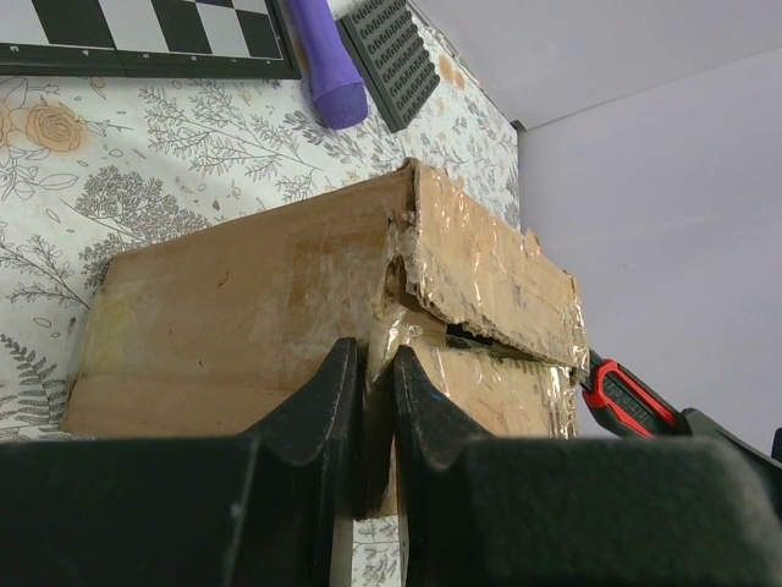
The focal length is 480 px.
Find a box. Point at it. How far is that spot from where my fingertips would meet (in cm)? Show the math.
Where the fingertips would meet: pixel (377, 356), depth ~ 14.9 cm
Box: pixel (213, 321), depth ~ 18.4 cm
Ahead = object depth - fingertip depth = 18.4 - 14.9 = 3.5 cm
Right of the fingertips ~ -6.3 cm
Down from the fingertips ~ -0.9 cm
Straight-line distance = sqrt(ahead**2 + right**2 + down**2) = sqrt(3.5**2 + (-6.3)**2 + (-0.9)**2) = 7.3 cm
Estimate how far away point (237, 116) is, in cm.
37.2
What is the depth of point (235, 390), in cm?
16.4
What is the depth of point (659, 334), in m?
0.709
